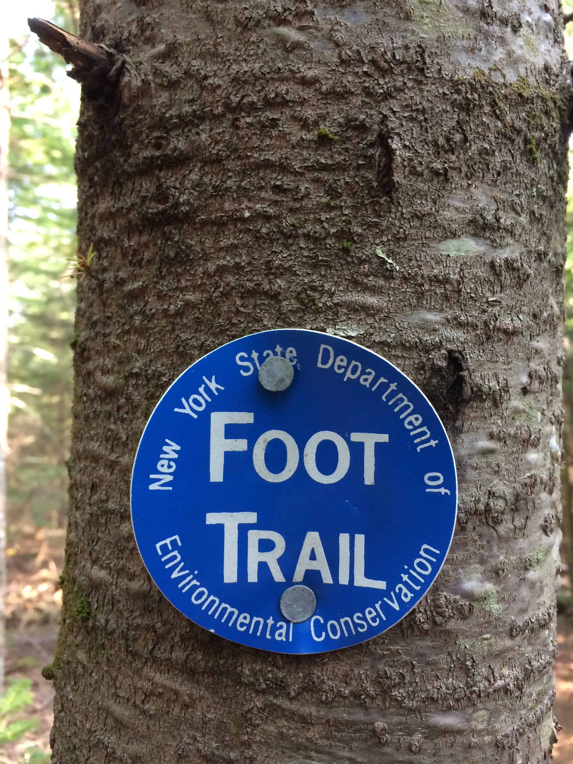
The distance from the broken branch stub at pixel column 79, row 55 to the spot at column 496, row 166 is 14.2 cm.
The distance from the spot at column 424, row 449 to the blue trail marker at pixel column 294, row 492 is 4.1 cm.
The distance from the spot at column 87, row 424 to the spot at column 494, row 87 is 18.1 cm.
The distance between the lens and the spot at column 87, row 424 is 25.8 cm.
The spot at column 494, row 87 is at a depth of 23.6 cm.
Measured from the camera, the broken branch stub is 23.6 cm away.
